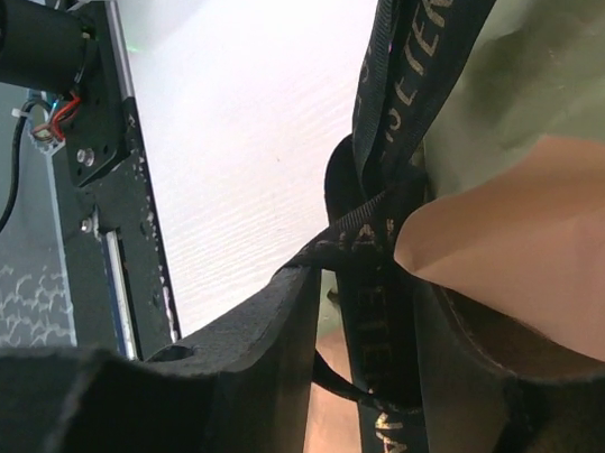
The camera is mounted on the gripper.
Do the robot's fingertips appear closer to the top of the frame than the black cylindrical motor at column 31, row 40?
no
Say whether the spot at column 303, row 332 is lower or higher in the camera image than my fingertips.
lower
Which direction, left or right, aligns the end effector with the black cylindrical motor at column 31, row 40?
left
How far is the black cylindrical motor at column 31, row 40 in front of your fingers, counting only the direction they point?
0.213 m
